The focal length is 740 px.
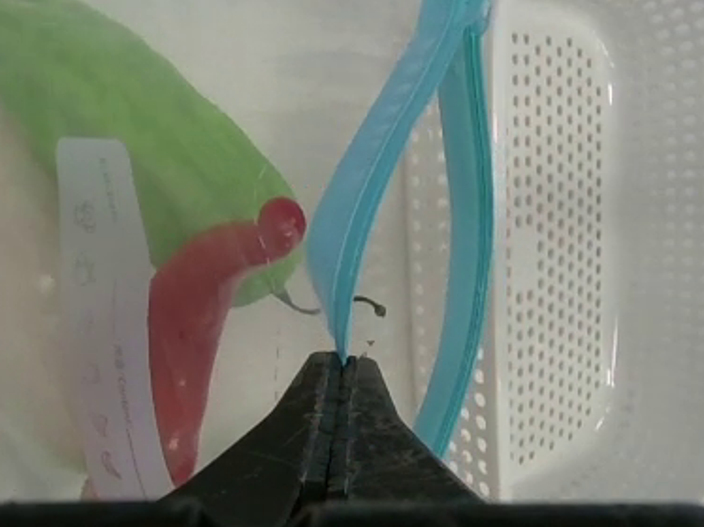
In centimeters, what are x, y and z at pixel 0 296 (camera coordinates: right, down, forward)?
(-12.9, 1.2, 27.3)

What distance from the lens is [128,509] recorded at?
0.035 metres

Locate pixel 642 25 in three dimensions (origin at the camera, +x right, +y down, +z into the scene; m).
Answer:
(0.182, -0.149, 0.459)

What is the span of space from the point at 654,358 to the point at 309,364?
43.3 centimetres

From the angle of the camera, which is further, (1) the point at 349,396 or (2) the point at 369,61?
(2) the point at 369,61

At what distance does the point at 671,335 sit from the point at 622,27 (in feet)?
0.680

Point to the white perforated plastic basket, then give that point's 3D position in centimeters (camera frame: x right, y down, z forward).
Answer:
[631, 204], at (19.2, -4.1, 50.1)

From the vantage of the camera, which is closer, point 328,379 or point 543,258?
point 328,379

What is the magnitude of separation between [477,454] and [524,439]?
134 millimetres

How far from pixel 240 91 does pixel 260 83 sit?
1.1 cm

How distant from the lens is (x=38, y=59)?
0.858ft

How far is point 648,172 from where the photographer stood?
0.489 metres

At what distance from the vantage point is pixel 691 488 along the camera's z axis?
0.468 m

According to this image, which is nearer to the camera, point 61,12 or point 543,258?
point 61,12

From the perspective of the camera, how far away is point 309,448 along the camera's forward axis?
94 mm

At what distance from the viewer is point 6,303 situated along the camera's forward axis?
0.274m

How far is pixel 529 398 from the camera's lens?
0.469 metres

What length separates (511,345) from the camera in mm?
453

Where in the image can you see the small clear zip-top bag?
[236,34]
